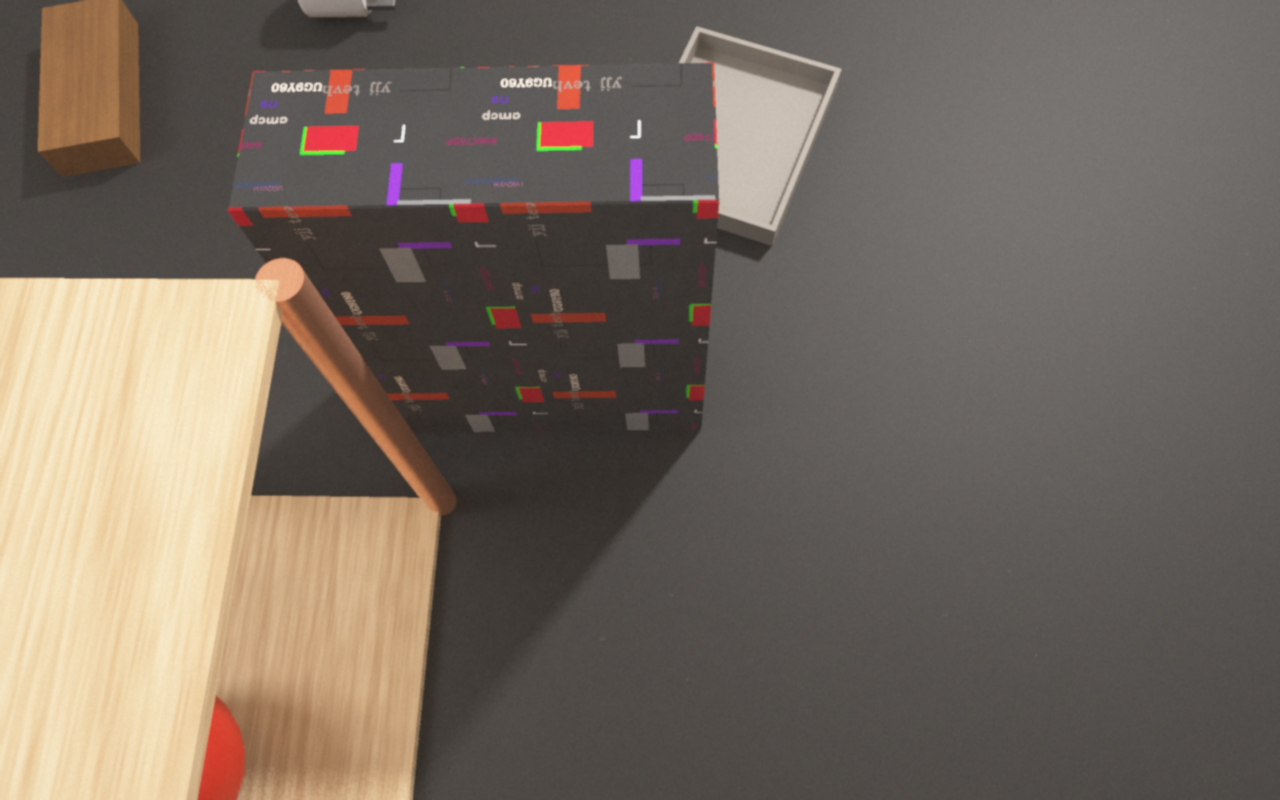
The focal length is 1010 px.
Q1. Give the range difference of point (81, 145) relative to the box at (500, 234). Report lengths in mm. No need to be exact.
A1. 234

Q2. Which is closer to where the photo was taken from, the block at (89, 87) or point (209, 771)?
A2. point (209, 771)

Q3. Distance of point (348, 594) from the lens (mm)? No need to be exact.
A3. 502

